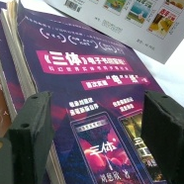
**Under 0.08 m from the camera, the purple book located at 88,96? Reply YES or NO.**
NO

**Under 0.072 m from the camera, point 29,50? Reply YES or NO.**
NO

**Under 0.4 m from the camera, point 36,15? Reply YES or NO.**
YES

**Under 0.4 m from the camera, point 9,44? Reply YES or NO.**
YES

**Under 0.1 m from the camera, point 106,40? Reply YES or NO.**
NO

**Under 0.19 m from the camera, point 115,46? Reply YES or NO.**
NO

